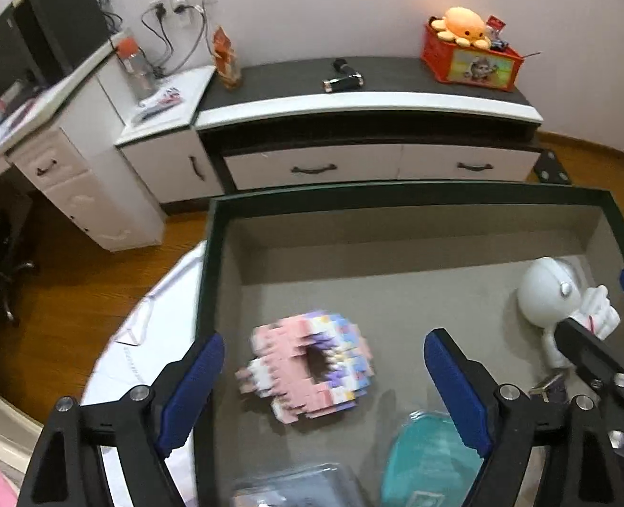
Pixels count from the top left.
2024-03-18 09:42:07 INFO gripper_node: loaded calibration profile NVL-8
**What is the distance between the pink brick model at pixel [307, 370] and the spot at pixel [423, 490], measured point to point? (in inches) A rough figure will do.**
~3 in

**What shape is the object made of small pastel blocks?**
It is shaped like a ring, with a hole in the middle.

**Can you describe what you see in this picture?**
Your open gripper is above a grey bin with a dark rim that holds a pastel block model, a white figure and some plastic items, with white cabinets and drawers on a wooden floor behind it.

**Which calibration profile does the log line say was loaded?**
The log line says profile NVL-8 was loaded.

